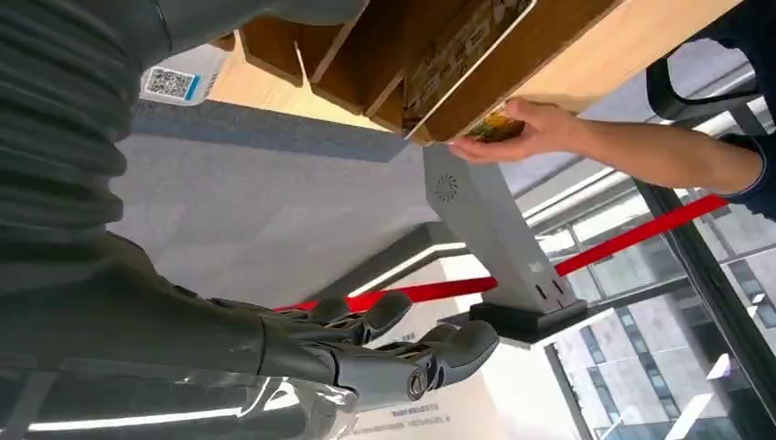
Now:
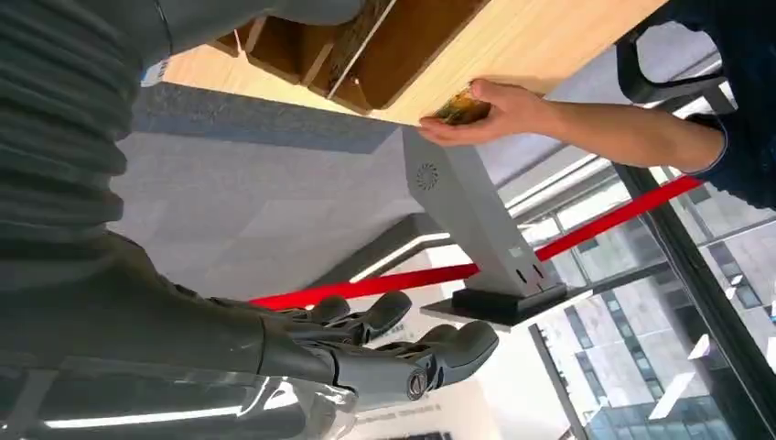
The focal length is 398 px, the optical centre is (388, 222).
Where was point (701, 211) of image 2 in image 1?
[721, 227]
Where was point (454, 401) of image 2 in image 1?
[463, 414]
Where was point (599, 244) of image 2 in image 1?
[614, 257]
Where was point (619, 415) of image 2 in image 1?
[631, 434]
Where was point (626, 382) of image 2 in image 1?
[640, 400]
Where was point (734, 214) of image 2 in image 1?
[756, 230]
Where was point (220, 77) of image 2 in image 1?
[260, 95]
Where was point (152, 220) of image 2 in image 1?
[170, 223]
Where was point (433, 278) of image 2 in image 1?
[449, 290]
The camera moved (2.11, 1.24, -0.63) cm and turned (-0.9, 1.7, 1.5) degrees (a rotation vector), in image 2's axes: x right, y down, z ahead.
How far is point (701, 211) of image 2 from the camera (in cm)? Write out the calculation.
In image 1: (721, 227)
Lens distortion: small
Without the rotation = (721, 227) rotated by (0.9, -1.7, -1.5) degrees = (701, 212)
Shift in y = 212 - 211 = 1 px, too small to triangulate
Estimated depth ≈ 367.7 cm
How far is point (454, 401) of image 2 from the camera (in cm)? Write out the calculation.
In image 1: (463, 414)
Lens distortion: small
Without the rotation = (463, 414) rotated by (0.9, -1.7, -1.5) degrees = (455, 404)
Shift in y = 404 - 401 = 3 px, too small to triangulate
Estimated depth ≈ 318.4 cm
